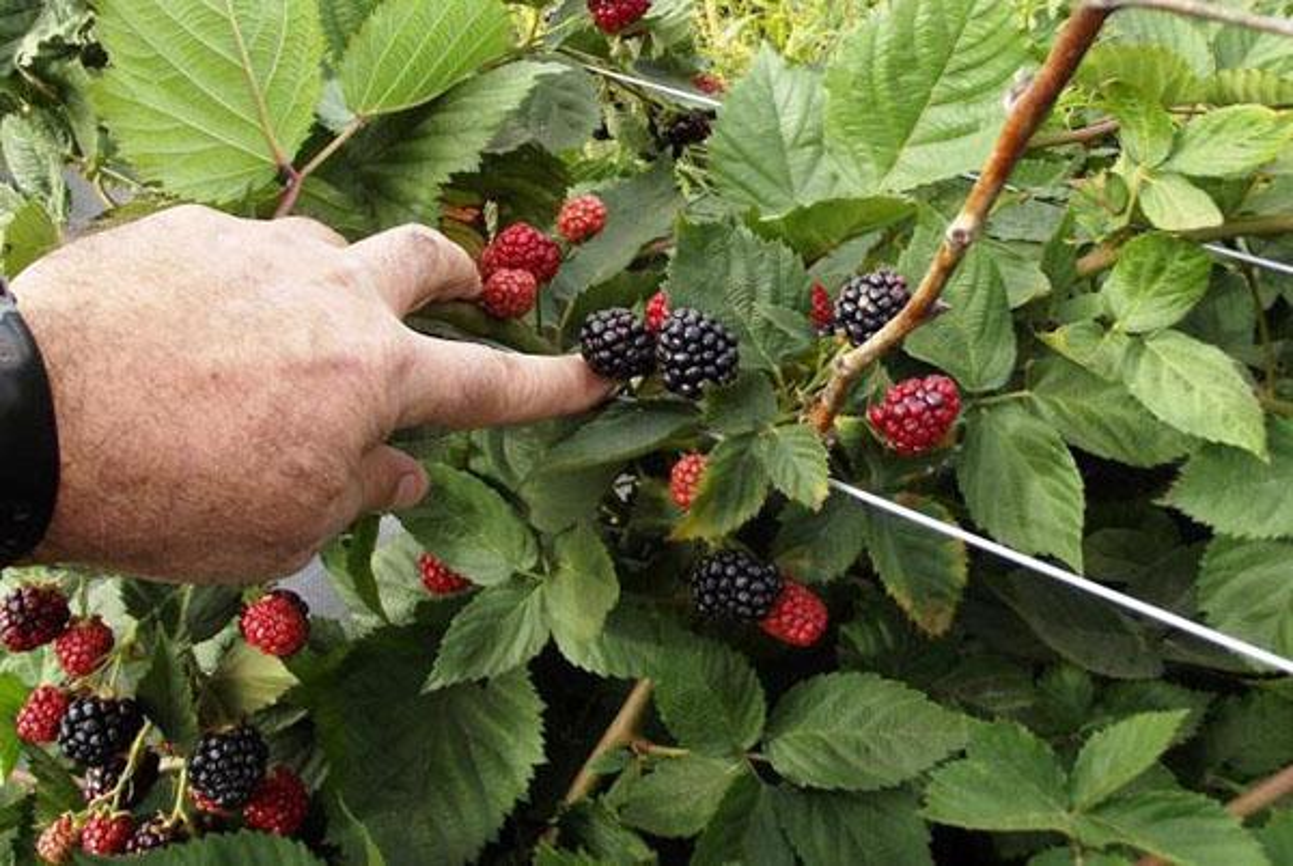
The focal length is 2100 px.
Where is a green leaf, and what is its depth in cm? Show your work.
Location: (429, 145)
Endpoints: (307, 190), (550, 63)
Span in pixels = sqrt((550 - 307)^2 + (190 - 63)^2) = 274 px
Physical span: about 9.7 cm
Distance from the camera = focal length * physical span / span in pixels = 2100 * 9.7 / 274 = 74.3 cm
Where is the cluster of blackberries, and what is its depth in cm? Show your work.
Location: (662, 350)
Endpoints: (580, 339), (740, 360)
Span in pixels = sqrt((740 - 580)^2 + (360 - 339)^2) = 161 px
Physical span: about 5.0 cm
Distance from the camera = focal length * physical span / span in pixels = 2100 * 5.0 / 161 = 65.2 cm
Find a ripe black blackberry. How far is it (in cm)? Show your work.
Location: (694, 354)
Endpoints: (671, 313), (716, 384)
Span in pixels = sqrt((716 - 671)^2 + (384 - 313)^2) = 84 px
Physical span: about 2.6 cm
Distance from the camera = focal length * physical span / span in pixels = 2100 * 2.6 / 84 = 65.0 cm
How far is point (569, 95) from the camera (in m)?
0.84
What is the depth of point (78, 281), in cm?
64.1
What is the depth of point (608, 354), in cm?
68.0
